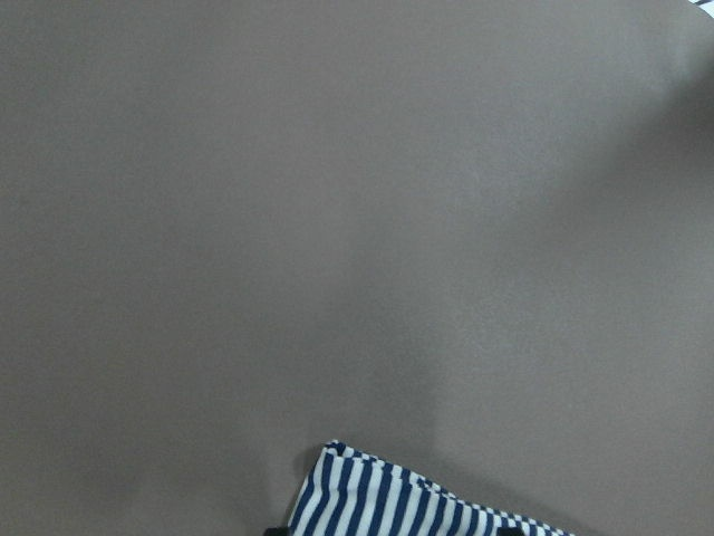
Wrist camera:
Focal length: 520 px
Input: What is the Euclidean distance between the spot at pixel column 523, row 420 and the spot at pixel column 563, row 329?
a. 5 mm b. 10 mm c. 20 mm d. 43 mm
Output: d
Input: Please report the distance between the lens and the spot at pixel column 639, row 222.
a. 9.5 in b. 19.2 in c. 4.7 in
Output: a
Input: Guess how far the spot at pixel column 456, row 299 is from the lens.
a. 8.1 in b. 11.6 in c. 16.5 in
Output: a
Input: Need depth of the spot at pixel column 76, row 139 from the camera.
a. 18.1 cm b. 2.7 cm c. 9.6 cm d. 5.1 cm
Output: a
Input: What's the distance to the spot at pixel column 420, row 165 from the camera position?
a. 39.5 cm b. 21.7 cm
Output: b
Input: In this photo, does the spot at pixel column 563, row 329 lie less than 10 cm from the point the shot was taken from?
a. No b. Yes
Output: a
